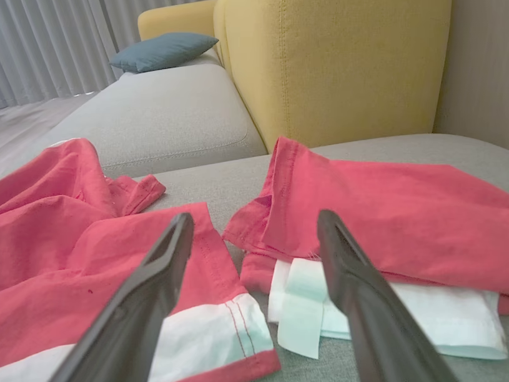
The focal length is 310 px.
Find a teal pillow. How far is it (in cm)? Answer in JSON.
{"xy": [157, 54], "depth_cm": 151.9}
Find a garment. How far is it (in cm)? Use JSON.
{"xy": [446, 232], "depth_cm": 19.1}
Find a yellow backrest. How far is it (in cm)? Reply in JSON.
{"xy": [332, 16], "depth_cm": 45.2}
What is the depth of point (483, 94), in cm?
47.0
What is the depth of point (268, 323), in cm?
18.9
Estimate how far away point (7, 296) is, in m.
0.20
